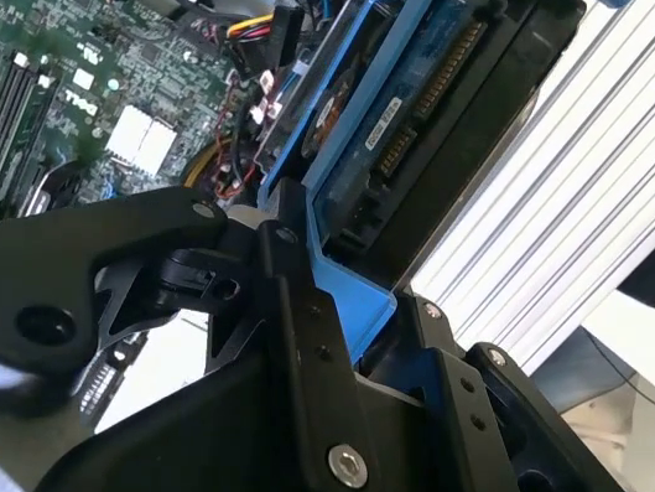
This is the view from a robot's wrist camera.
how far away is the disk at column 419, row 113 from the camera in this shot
Roughly 0.116 meters.
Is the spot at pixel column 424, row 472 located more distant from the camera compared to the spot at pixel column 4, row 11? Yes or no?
no
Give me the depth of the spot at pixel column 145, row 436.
Roughly 0.063 meters from the viewpoint.
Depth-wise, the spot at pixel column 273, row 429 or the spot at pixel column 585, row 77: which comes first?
The spot at pixel column 273, row 429 is closest.
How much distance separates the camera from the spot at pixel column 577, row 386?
That's 0.855 meters.
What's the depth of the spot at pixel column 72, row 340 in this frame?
The depth is 0.066 meters.
